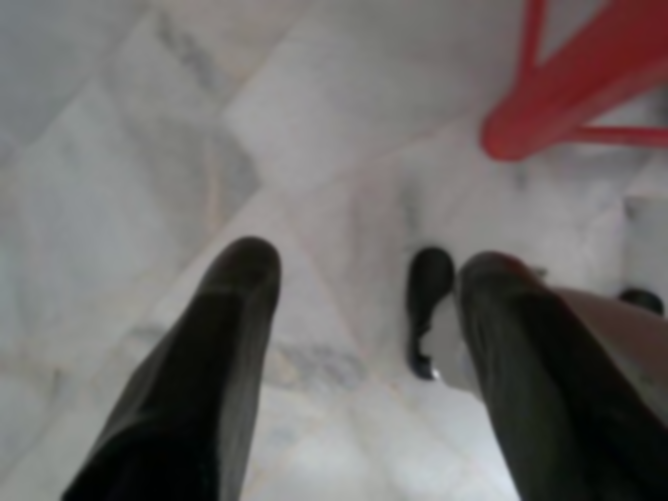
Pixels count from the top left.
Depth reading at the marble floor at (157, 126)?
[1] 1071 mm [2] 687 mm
2
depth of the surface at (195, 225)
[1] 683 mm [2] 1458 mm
1
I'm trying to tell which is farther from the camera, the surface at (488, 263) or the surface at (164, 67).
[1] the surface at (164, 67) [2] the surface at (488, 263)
1
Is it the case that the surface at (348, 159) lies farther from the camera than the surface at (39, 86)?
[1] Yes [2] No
2
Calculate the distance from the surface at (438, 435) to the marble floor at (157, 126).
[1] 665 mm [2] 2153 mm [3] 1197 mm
1
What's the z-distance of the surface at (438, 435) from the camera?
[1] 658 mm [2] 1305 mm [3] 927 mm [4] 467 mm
1
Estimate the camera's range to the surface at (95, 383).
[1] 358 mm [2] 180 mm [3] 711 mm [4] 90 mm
3
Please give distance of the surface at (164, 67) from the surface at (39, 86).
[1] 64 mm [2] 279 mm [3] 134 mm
2
